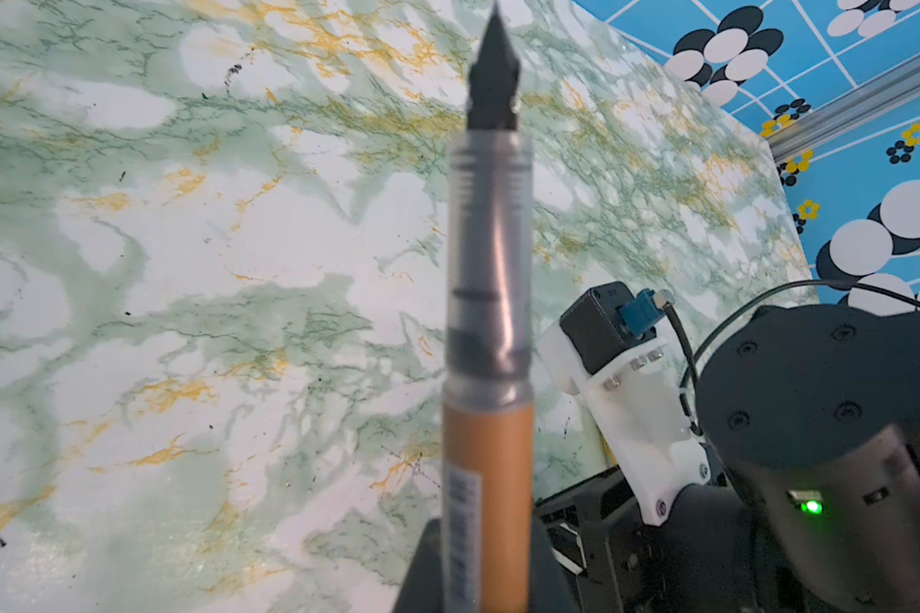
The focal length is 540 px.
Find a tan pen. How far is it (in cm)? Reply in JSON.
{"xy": [486, 393], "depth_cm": 6.5}
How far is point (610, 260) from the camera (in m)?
0.461
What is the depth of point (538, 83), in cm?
48.5
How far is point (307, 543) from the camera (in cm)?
23.5
